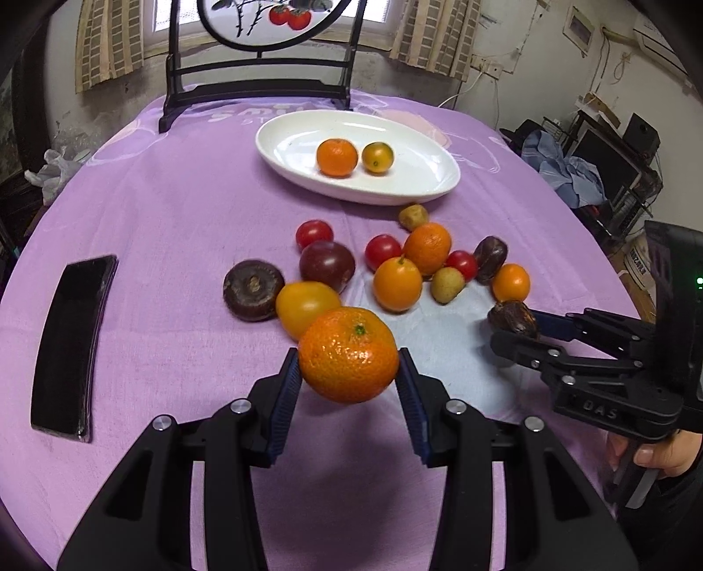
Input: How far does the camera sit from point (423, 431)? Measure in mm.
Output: ~70 millimetres
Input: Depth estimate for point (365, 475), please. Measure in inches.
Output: ~4.9 inches
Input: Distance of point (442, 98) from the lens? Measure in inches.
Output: ~38.4 inches
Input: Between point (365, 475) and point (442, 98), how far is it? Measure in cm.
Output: ~138.0 centimetres
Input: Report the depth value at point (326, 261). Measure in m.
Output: ~0.175 metres
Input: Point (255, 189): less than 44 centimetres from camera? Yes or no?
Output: yes
